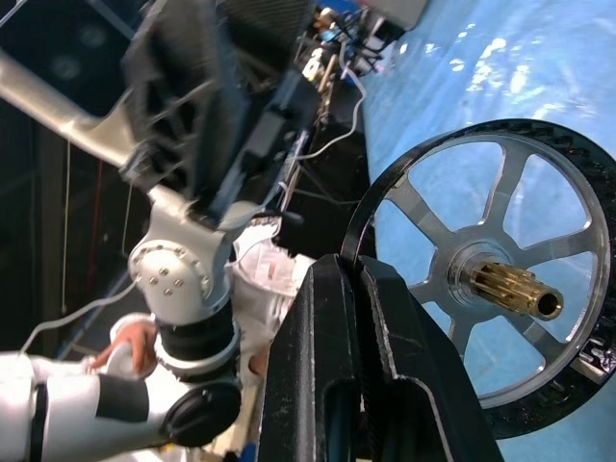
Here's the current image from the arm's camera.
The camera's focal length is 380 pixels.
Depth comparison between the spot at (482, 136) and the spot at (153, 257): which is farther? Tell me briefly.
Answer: The spot at (153, 257), by depth.
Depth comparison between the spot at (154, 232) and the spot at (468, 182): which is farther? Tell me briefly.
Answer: The spot at (468, 182), by depth.
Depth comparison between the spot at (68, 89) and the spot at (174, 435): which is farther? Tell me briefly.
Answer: The spot at (174, 435), by depth.
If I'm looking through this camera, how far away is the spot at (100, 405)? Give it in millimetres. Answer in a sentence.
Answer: It's about 262 mm away.
